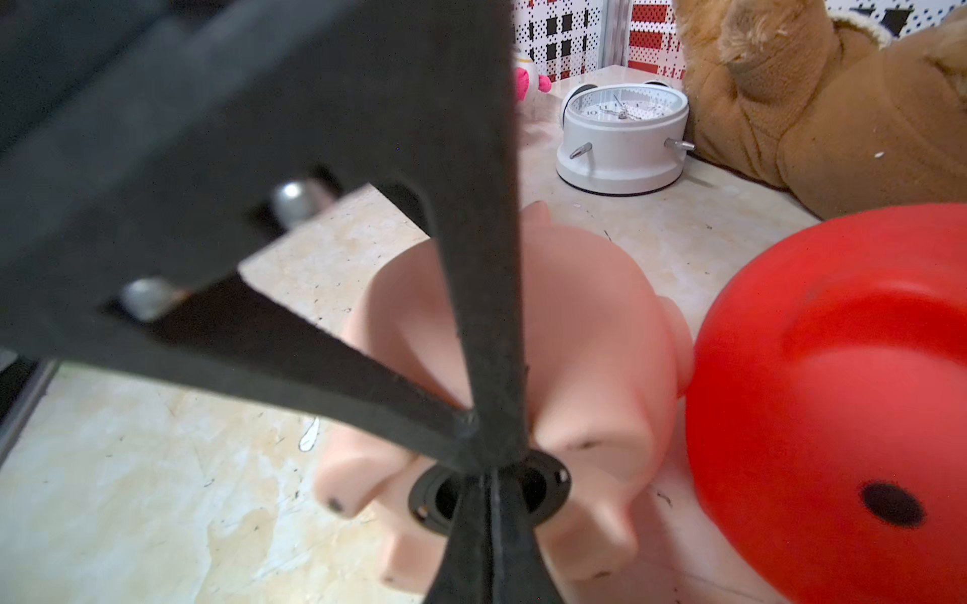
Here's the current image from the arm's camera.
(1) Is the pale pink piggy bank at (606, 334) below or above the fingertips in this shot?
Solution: Above
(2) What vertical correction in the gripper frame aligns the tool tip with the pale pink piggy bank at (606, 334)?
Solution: Up 4.4 centimeters
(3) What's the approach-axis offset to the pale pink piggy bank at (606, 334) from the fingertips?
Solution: 0.7 centimeters
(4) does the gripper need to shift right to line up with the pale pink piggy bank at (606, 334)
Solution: Yes
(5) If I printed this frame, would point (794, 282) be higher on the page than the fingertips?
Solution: Yes
